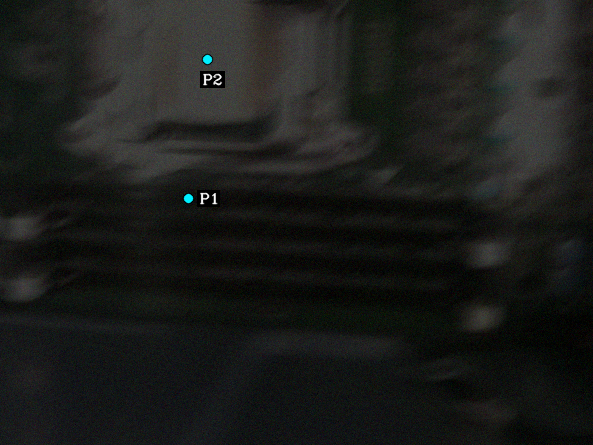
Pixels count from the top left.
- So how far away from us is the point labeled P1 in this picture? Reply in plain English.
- Looks like 198 millimetres.
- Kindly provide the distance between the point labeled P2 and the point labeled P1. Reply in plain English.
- My estimate is 47 millimetres.
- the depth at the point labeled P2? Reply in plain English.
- Roughly 181 millimetres.
